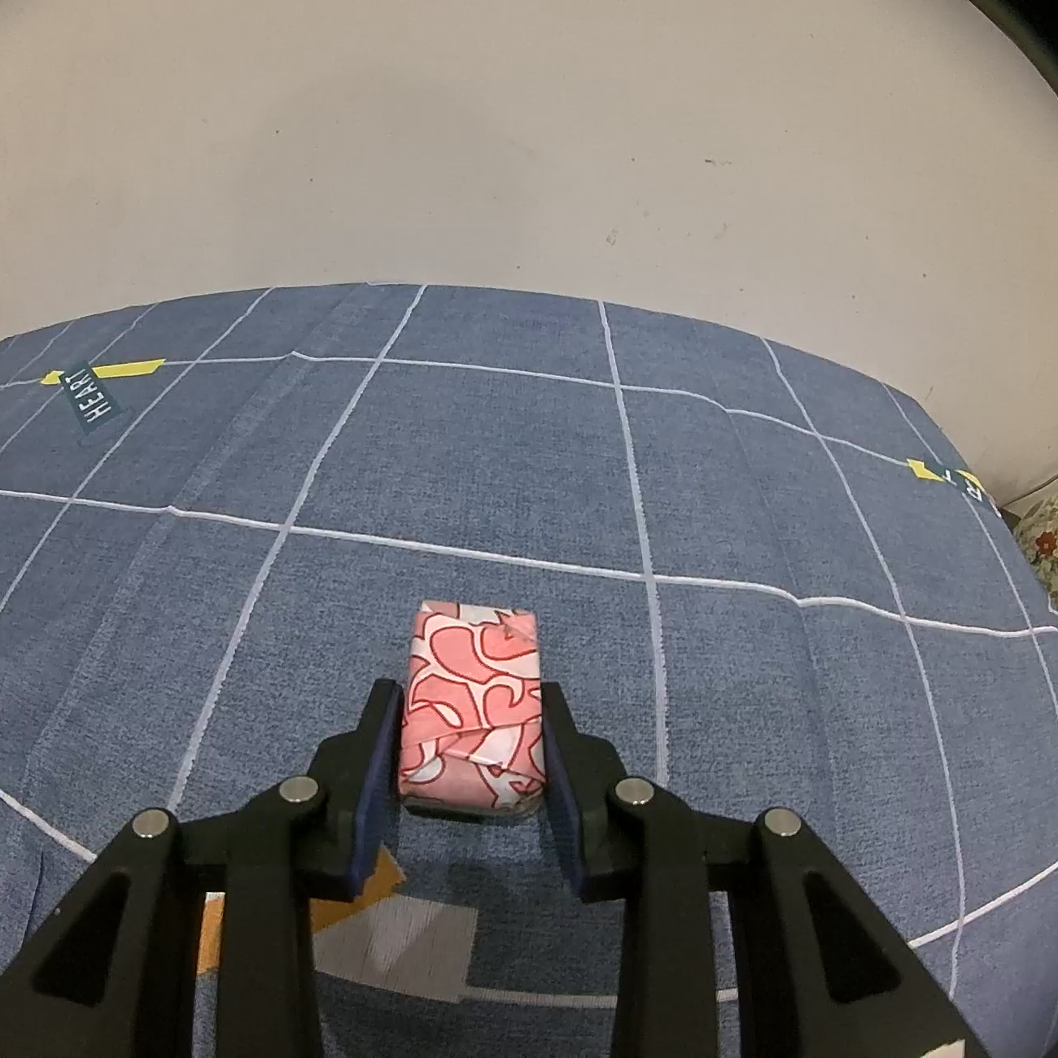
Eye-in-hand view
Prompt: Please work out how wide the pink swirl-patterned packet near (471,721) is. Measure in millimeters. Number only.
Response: 29

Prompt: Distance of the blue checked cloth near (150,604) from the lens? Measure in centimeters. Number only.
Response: 15

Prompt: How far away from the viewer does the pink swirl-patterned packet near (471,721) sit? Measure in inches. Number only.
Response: 4

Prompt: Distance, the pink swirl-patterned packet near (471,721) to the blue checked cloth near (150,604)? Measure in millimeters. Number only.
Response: 120

